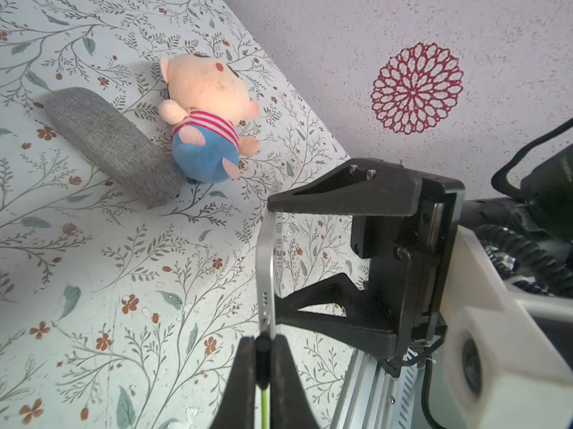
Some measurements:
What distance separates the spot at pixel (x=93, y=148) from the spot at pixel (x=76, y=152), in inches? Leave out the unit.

1.1

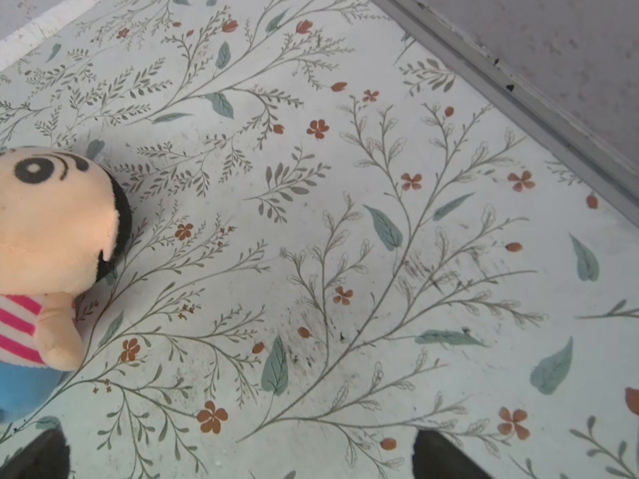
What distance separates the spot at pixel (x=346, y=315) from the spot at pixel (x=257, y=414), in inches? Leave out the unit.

3.1

